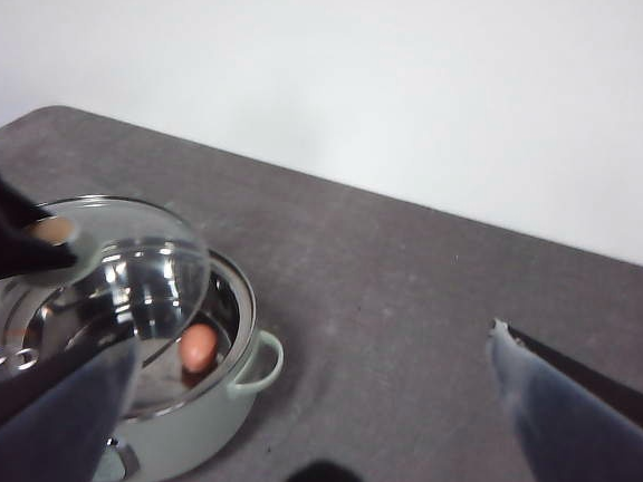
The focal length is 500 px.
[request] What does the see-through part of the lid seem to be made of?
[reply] Clear glass
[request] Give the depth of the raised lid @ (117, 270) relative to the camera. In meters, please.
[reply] 0.556 m
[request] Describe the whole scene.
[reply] A pale pot with a looped side handle sits on a dark grey-brown table in front of a plain white wall. A clear lid with a light brown knob is tilted over the pot, with something dark at the knob, and a reddish-brown egg-shaped item lies inside. Blurry gripper fingers show at the lower left and right edges, and the right side of the table is empty.
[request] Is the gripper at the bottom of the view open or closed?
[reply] The gripper is open.
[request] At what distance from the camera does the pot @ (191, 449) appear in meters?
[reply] 0.465 m
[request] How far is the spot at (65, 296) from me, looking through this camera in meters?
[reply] 0.534 m
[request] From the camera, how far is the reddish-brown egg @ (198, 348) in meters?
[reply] 0.533 m
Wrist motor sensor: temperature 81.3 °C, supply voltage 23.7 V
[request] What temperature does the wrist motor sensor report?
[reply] 81.3 °C
